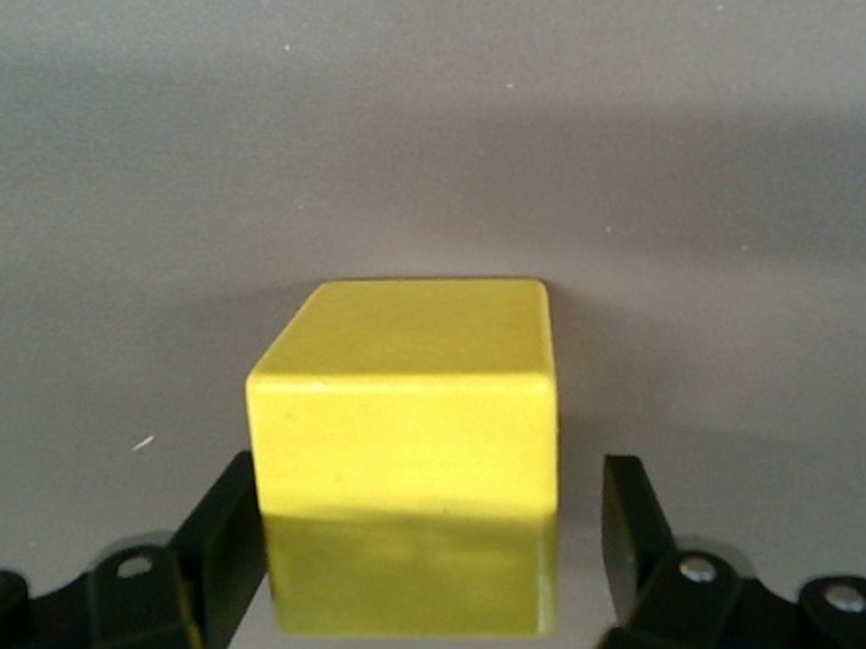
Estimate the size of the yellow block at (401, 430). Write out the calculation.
Physical span ≈ 6.5 cm
Opposite edges: (401, 282), (401, 634)
Span in the image = 634 - 282 = 352 px
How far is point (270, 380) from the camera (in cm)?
12.1
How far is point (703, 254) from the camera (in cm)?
16.2
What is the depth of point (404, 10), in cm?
15.3
